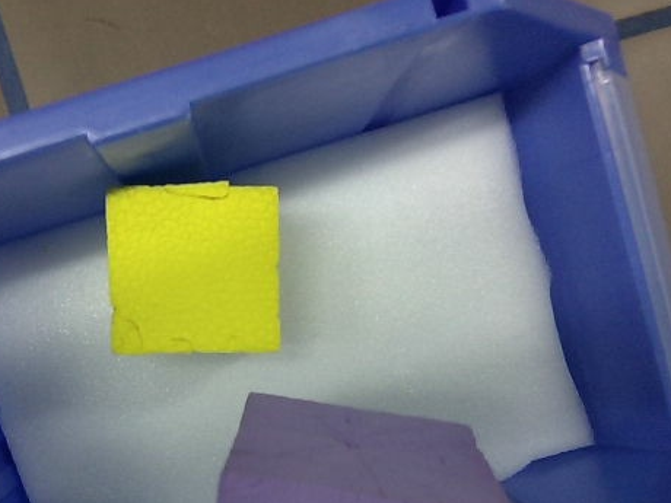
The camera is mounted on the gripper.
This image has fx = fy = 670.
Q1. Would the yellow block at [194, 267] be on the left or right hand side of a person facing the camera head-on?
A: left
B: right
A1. B: right

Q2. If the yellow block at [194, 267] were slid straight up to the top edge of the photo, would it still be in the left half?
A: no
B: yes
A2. B: yes

